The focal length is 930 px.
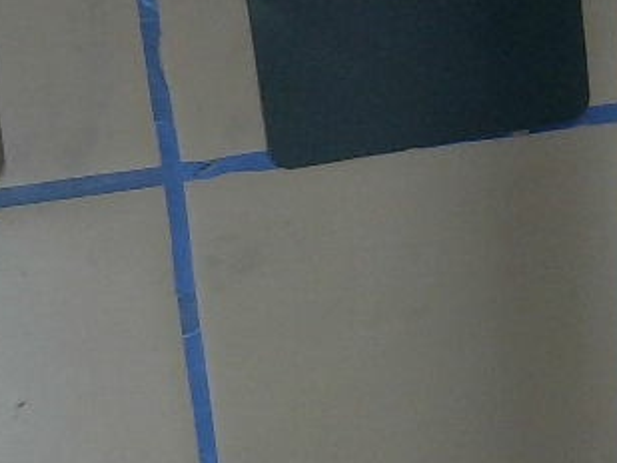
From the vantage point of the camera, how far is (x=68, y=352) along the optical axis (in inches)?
18.66

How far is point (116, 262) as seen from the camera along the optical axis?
1.539 ft

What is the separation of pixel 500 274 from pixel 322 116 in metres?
0.127

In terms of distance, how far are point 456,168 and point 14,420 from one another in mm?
265

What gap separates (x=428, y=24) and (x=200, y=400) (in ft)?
0.738

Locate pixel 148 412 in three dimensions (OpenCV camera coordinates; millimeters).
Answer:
(-84, 96, 487)

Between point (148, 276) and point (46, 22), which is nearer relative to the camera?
point (46, 22)

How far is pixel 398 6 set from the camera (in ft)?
1.523

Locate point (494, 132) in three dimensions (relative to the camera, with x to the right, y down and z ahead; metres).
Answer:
(0.093, -0.050, 0.486)

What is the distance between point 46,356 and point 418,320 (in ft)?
0.643

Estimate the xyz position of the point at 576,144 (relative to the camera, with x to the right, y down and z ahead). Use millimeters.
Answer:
(136, -45, 495)

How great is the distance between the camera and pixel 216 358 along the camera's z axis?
1.598 ft

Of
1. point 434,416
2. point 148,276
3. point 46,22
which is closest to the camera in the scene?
point 46,22

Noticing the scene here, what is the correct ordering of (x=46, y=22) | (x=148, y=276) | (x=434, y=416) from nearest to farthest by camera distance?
1. (x=46, y=22)
2. (x=148, y=276)
3. (x=434, y=416)

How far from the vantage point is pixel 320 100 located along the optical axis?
0.468 meters

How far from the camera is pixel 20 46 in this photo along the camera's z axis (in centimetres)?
44.1

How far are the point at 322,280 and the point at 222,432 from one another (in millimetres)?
98

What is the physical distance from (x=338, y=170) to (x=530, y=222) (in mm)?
105

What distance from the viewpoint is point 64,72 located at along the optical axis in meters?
0.447

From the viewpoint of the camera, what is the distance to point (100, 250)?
46.7cm

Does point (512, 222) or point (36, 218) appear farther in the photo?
point (512, 222)

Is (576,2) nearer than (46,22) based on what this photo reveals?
No

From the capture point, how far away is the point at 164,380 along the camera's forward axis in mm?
485
